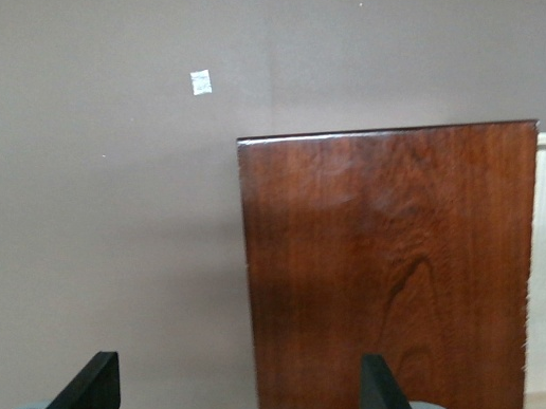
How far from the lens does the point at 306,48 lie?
21.01 inches

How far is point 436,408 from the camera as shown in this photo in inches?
10.34

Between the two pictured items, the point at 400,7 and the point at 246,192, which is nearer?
the point at 246,192

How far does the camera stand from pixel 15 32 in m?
0.527

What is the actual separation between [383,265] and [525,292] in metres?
0.133

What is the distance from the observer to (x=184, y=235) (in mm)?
575

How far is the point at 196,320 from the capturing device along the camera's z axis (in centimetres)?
59.6

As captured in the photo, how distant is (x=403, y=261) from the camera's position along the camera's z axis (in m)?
0.366

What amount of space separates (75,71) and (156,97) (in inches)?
4.37

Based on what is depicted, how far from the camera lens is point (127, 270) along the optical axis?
583 mm

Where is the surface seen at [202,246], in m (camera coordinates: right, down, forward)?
(-0.099, 0.060, 0.578)

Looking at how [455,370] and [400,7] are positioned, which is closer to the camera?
[455,370]

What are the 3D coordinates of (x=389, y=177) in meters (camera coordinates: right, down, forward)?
(0.100, -0.024, 0.353)

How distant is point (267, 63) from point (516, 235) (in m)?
0.353

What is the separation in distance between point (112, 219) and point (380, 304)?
0.384m

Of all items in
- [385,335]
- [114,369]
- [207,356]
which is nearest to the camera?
[114,369]

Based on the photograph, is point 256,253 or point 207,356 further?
point 207,356

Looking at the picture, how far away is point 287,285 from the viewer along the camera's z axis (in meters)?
0.368

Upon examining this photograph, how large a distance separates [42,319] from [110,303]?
4.18 inches

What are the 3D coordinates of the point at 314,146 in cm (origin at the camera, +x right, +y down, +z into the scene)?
(3.5, -4.9, 34.8)

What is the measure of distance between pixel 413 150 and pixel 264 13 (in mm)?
297

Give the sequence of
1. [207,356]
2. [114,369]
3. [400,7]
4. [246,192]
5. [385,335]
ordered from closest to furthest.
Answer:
[114,369], [246,192], [385,335], [400,7], [207,356]

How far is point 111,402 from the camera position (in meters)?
0.144
